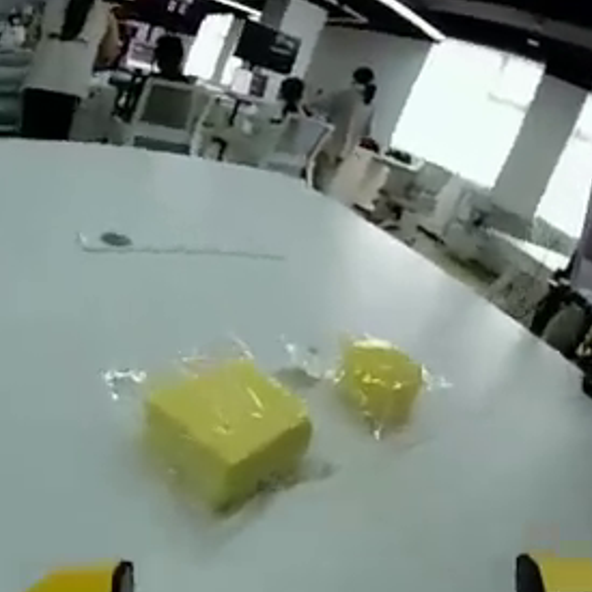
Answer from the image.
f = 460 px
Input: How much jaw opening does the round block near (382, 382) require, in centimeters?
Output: 7.4 centimeters
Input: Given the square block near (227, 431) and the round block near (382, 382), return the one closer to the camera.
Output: the square block
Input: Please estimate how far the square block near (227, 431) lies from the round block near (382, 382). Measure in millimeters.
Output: 165 millimeters
